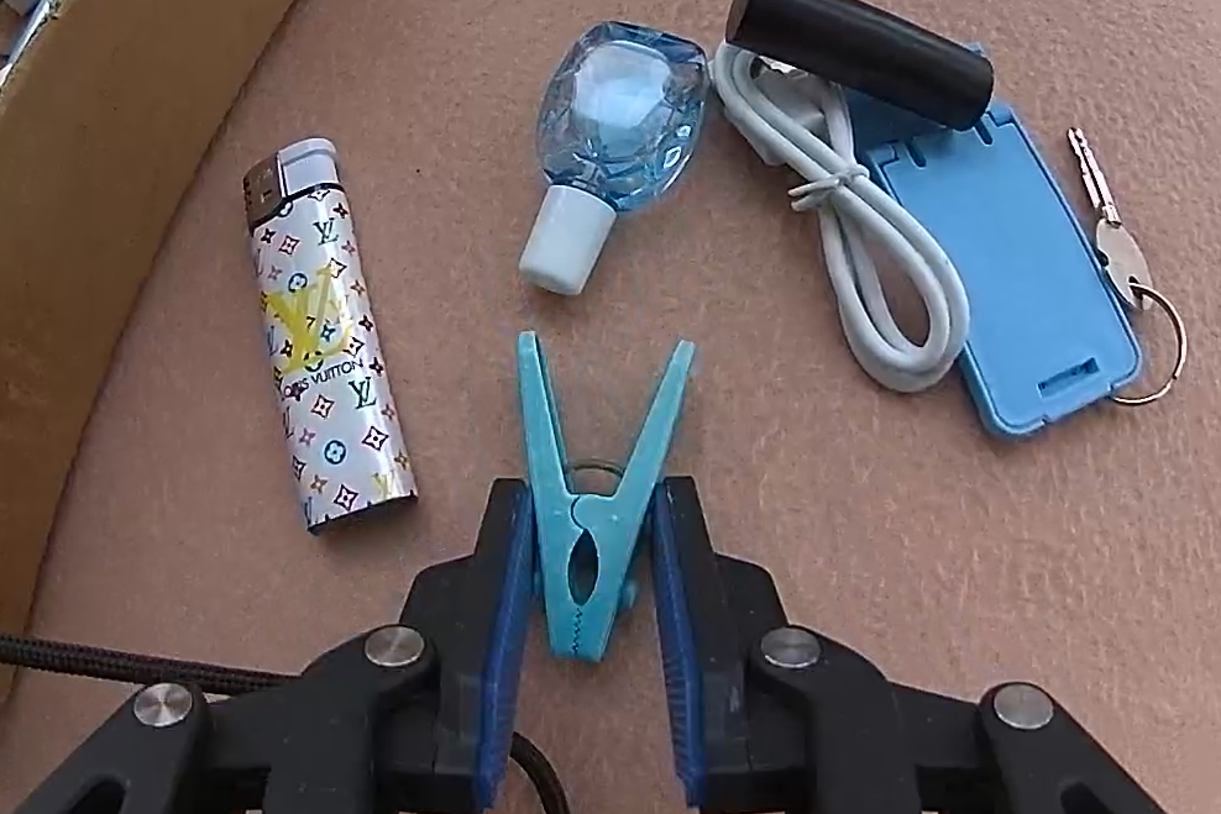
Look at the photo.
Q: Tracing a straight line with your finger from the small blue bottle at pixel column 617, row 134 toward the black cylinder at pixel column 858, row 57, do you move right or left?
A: Right
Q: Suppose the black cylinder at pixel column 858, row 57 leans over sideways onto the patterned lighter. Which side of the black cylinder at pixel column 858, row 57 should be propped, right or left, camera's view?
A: Left
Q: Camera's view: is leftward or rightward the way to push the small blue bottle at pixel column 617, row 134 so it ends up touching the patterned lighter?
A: Leftward
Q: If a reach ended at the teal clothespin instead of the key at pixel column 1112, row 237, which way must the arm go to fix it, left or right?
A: Right
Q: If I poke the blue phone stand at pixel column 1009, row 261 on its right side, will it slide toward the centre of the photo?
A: Yes
